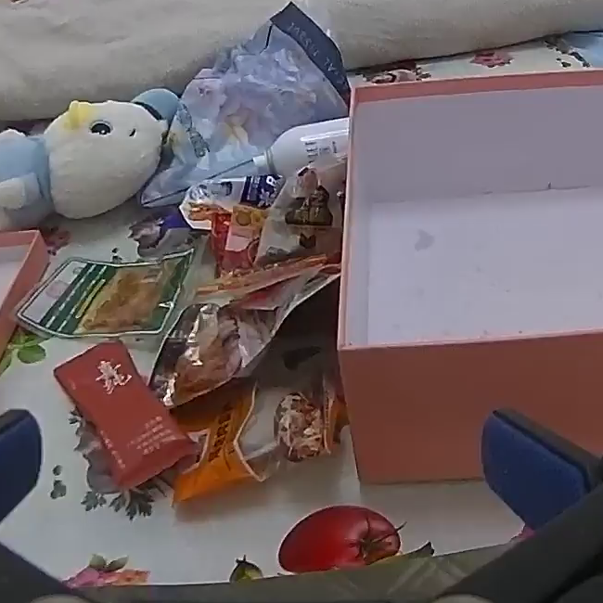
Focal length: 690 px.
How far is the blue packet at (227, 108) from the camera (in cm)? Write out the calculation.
Real size ≈ 19.5 cm
Endpoints: (165, 144), (336, 48)
Size in the image = √((336 - 165)² + (144 - 48)²) = 196 px
Distance = focal length · real size / size in the image = 690 · 19.5 / 196 = 68.6 cm
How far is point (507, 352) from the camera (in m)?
0.311
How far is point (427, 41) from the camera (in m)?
0.812
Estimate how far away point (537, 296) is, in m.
0.491
